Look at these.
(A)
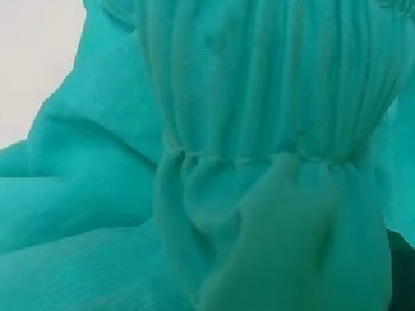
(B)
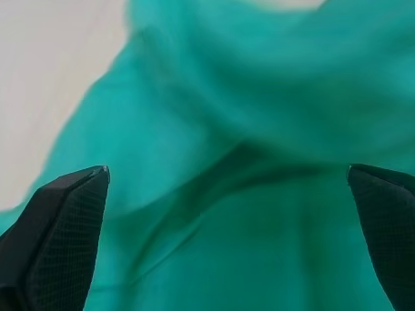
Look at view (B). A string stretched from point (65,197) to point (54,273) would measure 1.5cm.
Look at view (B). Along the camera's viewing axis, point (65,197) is 7.5cm out.
